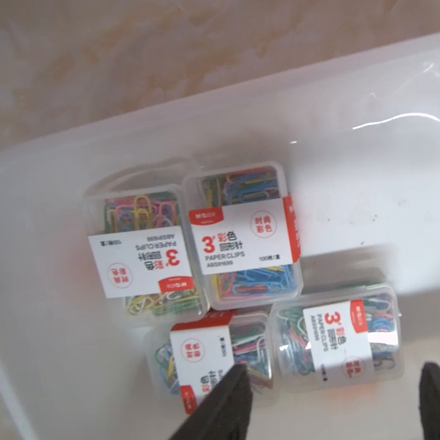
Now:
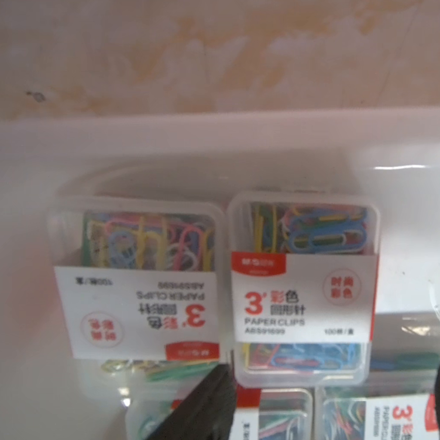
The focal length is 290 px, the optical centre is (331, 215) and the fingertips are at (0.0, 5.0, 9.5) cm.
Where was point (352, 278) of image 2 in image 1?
[269, 216]
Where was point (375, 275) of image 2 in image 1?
[283, 212]
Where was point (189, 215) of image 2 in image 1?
[161, 194]
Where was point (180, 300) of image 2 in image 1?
[161, 248]
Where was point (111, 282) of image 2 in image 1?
[120, 241]
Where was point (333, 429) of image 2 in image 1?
[288, 341]
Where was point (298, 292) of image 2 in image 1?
[235, 232]
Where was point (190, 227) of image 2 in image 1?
[164, 202]
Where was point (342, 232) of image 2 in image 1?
[264, 190]
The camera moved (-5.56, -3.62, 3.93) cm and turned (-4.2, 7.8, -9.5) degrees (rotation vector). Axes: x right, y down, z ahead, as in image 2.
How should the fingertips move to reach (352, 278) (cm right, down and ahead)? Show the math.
Same point in image 1: (269, 216)
Lens distortion: small
Corrected for the turn = (269, 216) rotated by (4.2, -7.8, 9.5) degrees = (229, 180)
Parallax in x = 229 − 352 = -123 px
Pixels from centre = 229 − 331 = -102 px
Depth = (focal length × move right − pixels from centre × move ahead) / parallax = (290 × (-5.56) − (-102) × 3.93) / (-123) = (-1612.4 − (-400.86)) / (-123) = -1211.54 / (-123) = 9.8 cm
Right of the camera = (x − centre x) × depth / focal length = (352 − 331) × 9.8 / 290 = 0.7 cm
Down from the camera = (y − centre y) × depth / focal length = (278 − 215) × 9.8 / 290 = 2.1 cm
Offset = (right, down, depth) − fingertips = (0.7, 2.1, 9.8) − (0.0, 5.0, 9.5) = (0.7, -2.9, 0.3) cm
Would the fingertips close on that exact spot? no
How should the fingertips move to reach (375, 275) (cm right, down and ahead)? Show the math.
Same point in image 1: (283, 212)
Lens distortion: small
Corrected for the turn = (283, 212) rotated by (4.2, -7.8, 9.5) degrees = (244, 179)
Parallax in x = 244 − 375 = -131 px
Pixels from centre = 244 − 331 = -87 px
Depth = (focal length × move right − pixels from centre × move ahead) / parallax = (290 × (-5.56) − (-87) × 3.93) / (-131) = (-1612.4 − (-341.91)) / (-131) = -1270.49 / (-131) = 9.7 cm
Right of the camera = (x − centre x) × depth / focal length = (375 − 331) × 9.7 / 290 = 1.5 cm
Down from the camera = (y − centre y) × depth / focal length = (275 − 215) × 9.7 / 290 = 2.0 cm
Offset = (right, down, depth) − fingertips = (1.5, 2.0, 9.7) − (0.0, 5.0, 9.5) = (1.5, -3.0, 0.2) cm
Would the fingertips close on that exact spot? no
